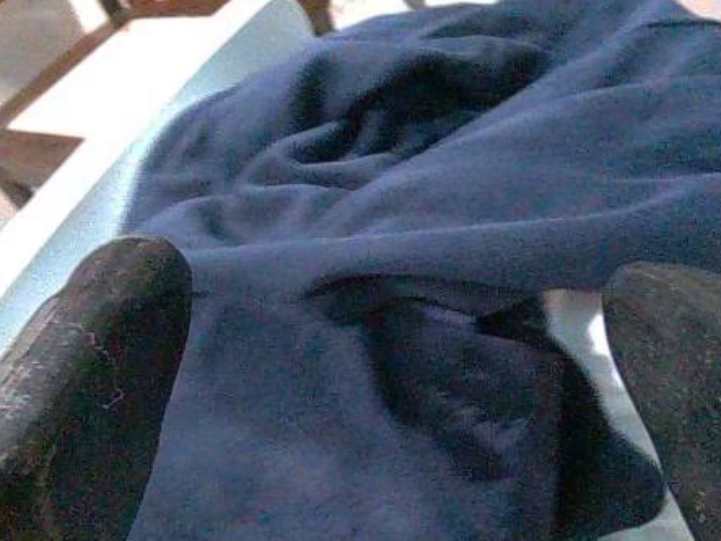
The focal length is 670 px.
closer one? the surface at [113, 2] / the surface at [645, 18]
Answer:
the surface at [645, 18]
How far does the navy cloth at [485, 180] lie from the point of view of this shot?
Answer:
17.0 cm
